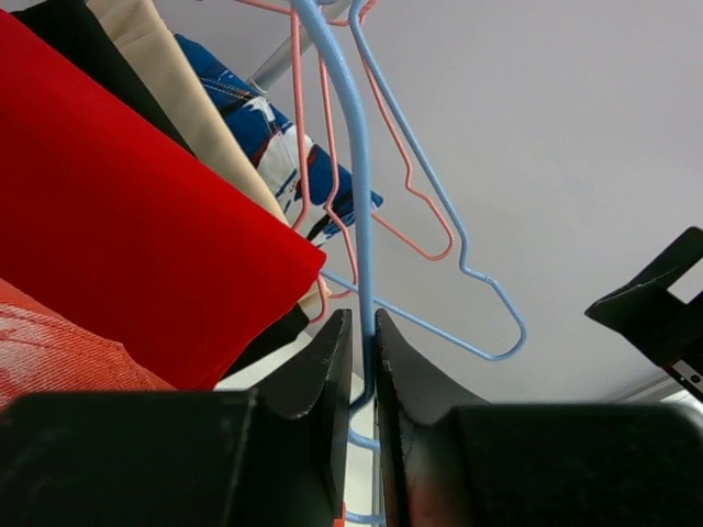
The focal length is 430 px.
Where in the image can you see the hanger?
(361, 198)

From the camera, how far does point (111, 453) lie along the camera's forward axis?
0.031 meters

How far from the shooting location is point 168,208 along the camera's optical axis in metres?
0.206

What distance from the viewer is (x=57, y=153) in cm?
18.8

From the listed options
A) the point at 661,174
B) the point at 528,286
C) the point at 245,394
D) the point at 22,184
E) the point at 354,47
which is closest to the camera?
the point at 245,394

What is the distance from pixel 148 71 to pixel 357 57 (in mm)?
292

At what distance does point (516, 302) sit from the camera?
0.699 m

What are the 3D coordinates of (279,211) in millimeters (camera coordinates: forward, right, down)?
(344, -62, -42)

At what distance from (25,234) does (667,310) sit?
42.8 cm

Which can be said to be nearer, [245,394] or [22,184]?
[245,394]

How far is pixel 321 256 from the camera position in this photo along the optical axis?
0.807 feet

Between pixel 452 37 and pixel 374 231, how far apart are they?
0.281 metres

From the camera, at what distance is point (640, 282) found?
320mm

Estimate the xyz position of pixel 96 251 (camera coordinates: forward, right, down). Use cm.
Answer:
(20.9, -12.8, -0.6)

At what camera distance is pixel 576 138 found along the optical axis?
0.569 meters

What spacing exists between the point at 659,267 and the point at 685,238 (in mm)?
31

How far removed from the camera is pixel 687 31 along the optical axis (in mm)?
506

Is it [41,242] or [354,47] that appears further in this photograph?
[354,47]
